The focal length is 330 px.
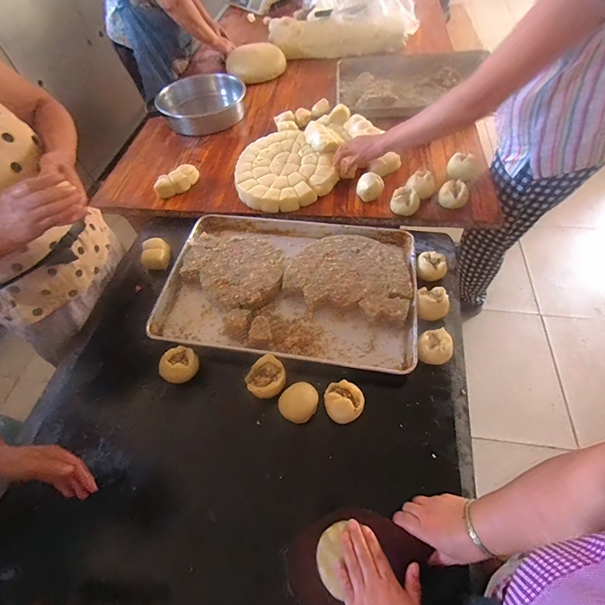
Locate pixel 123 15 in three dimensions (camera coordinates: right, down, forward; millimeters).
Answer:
(-677, -1090, 1243)

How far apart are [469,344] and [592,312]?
69.6cm

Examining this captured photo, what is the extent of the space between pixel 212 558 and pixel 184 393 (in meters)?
0.314

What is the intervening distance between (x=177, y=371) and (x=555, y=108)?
1.012m

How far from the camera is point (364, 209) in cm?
93.3

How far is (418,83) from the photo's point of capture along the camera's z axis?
1.280 m

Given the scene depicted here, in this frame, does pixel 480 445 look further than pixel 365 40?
No

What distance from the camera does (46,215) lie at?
526 millimetres

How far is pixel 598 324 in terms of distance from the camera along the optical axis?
149.5 centimetres

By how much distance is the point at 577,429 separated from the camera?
4.266 ft

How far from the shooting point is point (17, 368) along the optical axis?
5.283ft

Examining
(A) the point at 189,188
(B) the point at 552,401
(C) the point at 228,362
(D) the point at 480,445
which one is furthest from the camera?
(B) the point at 552,401

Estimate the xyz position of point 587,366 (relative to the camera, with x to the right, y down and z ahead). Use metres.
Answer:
(1.247, 0.279, 1.433)

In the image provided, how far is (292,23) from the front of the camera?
5.005 feet

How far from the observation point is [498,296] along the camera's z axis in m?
1.602

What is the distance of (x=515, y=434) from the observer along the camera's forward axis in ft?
4.000

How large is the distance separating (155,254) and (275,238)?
0.330 meters

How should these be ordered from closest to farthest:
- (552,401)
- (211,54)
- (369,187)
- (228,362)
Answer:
1. (228,362)
2. (369,187)
3. (552,401)
4. (211,54)

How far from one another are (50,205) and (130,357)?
41.1 centimetres

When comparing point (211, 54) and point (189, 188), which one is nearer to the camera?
point (189, 188)

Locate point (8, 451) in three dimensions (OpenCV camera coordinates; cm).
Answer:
(-46.6, 23.6, 52.0)

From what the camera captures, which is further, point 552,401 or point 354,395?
point 552,401

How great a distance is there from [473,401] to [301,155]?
113.8 centimetres
